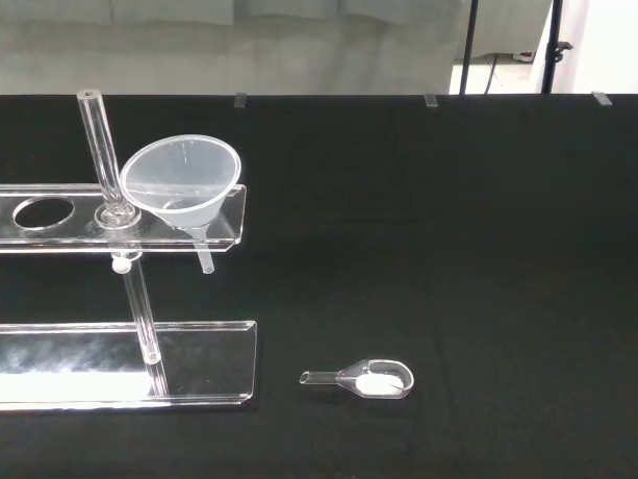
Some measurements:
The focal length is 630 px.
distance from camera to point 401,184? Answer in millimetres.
857 mm
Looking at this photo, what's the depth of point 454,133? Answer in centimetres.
96.1 cm
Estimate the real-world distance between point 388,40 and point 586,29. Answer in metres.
0.402 m
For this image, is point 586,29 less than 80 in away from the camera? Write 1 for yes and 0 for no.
1
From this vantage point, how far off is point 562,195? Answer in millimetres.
845 mm
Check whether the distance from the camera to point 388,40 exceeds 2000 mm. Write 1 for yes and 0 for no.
0
